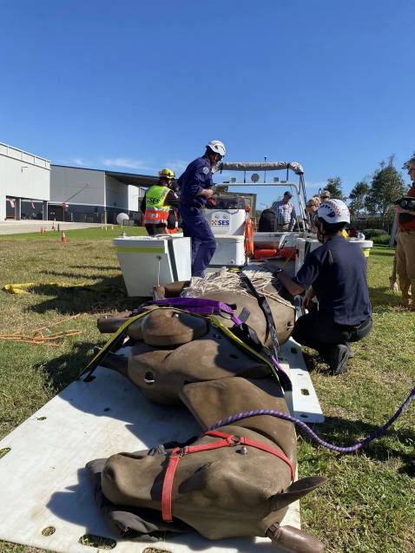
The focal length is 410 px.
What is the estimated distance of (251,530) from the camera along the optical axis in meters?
1.63

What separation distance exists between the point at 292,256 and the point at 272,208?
105 inches

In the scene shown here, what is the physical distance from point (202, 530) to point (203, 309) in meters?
1.44

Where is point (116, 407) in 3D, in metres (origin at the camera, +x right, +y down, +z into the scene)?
(-0.60, 0.87, 2.71)

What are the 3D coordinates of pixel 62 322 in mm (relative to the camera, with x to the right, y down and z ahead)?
(-1694, 539, 4797)

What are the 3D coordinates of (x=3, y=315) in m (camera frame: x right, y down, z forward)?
(-2.49, 0.48, 5.00)

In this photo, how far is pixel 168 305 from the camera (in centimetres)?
298

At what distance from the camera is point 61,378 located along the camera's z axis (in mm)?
3193

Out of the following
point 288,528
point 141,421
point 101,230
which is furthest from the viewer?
point 101,230

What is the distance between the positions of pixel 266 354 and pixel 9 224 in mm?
36571

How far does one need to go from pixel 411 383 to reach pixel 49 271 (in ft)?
24.2

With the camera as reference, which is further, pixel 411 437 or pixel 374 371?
pixel 374 371

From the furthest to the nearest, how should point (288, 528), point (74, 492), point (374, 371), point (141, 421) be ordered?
point (374, 371) > point (141, 421) > point (74, 492) > point (288, 528)

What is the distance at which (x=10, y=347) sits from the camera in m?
3.83

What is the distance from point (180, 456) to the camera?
1.77 metres

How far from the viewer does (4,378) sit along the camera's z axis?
3.13 m

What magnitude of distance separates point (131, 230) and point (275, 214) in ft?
75.9

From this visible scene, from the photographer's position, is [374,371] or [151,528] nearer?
[151,528]

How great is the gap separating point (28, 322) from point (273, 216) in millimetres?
6043

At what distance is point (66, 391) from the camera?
2.90 m

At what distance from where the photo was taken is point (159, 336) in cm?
259

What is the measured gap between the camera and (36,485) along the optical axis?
6.44 feet

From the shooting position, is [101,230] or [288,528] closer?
[288,528]
